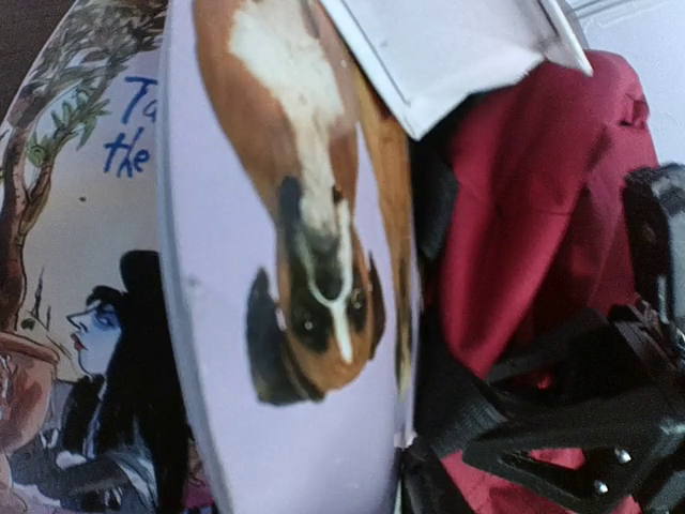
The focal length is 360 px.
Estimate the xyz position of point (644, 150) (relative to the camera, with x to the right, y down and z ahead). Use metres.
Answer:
(0.267, -0.107, 0.241)

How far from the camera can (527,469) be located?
0.266 feet

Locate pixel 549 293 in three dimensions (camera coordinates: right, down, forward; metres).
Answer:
(0.100, 0.013, 0.163)

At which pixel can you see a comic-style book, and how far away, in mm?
(75, 278), 75 mm

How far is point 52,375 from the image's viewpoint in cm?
6.9

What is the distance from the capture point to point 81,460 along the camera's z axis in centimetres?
7.0

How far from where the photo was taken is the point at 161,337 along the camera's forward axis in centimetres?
8.8

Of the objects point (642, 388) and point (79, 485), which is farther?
point (642, 388)

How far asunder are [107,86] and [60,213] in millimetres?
40

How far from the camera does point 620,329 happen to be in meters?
0.134

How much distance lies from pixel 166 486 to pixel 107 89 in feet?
0.373

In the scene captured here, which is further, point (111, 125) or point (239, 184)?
point (111, 125)

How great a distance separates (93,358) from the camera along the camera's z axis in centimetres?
7.6

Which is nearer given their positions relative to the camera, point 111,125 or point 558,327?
point 111,125

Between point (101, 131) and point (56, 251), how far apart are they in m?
0.036

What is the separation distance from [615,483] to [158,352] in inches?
6.70

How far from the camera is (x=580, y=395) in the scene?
152 millimetres

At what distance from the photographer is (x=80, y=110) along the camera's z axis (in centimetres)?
7.7
